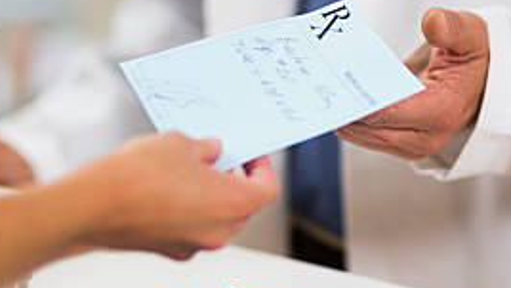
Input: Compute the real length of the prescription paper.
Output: 12.7 centimeters
